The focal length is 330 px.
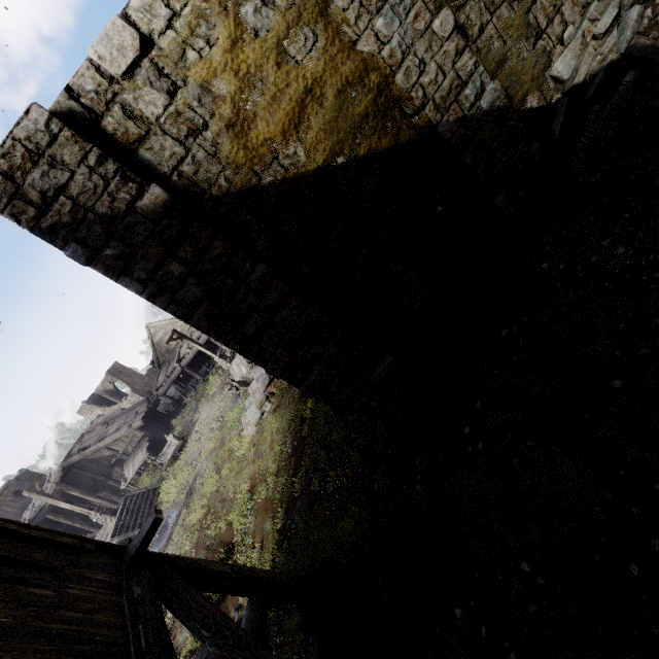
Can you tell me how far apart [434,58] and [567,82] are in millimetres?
2956

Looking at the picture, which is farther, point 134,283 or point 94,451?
point 94,451

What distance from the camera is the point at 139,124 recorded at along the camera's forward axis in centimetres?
426

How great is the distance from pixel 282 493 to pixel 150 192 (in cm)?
941

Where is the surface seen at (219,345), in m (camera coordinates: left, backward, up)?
(8.95, -26.91, -1.30)

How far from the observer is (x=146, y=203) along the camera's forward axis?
422cm

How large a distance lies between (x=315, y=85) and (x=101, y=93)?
279cm

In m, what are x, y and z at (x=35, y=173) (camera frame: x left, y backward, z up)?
(3.41, -3.82, 1.81)

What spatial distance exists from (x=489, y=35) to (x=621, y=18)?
2104 millimetres

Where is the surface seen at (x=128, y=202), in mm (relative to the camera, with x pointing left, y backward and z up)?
(2542, -4160, 1606)

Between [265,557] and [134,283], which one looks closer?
[134,283]

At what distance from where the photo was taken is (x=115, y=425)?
29.1 metres

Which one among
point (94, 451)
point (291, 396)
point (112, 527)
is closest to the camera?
point (291, 396)

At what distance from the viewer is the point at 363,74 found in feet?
16.4

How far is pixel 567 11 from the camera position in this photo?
6051 millimetres

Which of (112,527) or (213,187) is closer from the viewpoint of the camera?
(213,187)

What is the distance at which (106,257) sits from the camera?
13.8ft

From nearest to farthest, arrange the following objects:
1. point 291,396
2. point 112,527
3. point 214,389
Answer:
point 291,396, point 112,527, point 214,389

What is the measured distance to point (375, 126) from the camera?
5207mm

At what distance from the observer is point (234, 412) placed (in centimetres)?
1730

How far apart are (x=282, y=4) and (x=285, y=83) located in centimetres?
97

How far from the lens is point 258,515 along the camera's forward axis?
1121 centimetres

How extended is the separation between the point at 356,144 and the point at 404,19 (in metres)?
1.76
